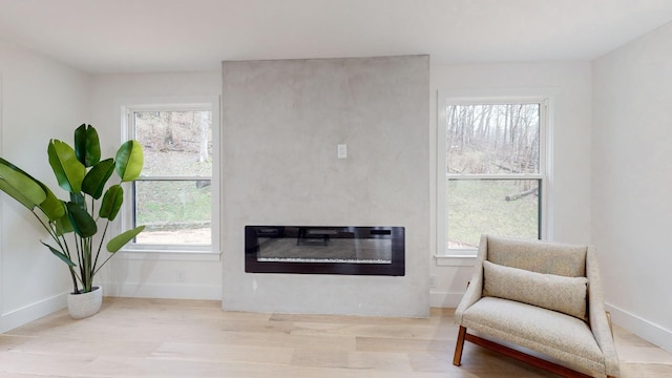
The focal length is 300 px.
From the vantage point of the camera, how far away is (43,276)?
107 inches

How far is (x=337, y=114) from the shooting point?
8.98ft

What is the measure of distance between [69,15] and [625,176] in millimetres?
4328

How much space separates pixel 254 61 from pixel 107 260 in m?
2.46

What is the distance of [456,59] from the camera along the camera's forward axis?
2754 mm

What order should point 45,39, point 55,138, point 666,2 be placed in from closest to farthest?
point 666,2, point 45,39, point 55,138

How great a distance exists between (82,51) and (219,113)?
46.9 inches

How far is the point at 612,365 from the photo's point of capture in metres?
1.53

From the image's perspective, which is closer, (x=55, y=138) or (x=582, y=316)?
(x=582, y=316)

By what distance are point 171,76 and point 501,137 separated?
3.38 meters

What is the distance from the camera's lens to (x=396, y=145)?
107 inches

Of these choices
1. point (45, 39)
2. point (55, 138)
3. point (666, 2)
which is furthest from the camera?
point (55, 138)

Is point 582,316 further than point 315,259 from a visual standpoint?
No

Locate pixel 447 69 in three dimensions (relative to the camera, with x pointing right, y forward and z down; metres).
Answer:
(1.08, 2.90, -1.15)

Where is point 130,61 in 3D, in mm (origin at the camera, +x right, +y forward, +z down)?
(-1918, 2803, -1192)

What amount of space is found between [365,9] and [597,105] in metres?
2.35

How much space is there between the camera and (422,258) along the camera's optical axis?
2709 mm

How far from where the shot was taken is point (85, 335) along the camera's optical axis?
2.36m

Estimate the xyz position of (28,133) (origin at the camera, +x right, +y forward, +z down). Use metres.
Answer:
(-2.64, 2.58, -0.47)

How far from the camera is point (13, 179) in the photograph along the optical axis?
7.20 ft

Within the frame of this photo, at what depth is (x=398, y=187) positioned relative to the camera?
2.72 meters

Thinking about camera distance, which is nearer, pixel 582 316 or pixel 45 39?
pixel 582 316

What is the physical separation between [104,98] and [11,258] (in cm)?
169
